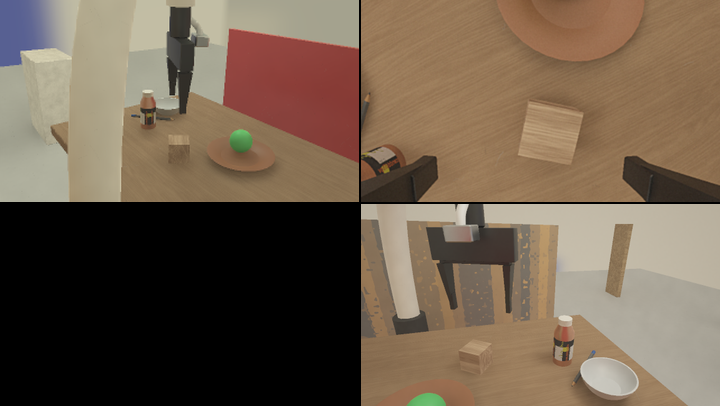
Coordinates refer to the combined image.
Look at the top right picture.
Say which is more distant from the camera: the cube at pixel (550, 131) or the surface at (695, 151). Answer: the surface at (695, 151)
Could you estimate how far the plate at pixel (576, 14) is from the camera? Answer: approx. 10.2 inches
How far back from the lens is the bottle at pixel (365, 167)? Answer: approx. 7.5 inches
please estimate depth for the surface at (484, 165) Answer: approx. 10.6 inches
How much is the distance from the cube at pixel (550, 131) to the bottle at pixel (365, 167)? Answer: approx. 6.9 inches
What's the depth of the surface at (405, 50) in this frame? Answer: approx. 10.0 inches
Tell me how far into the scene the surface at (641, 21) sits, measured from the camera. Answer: approx. 10.5 inches
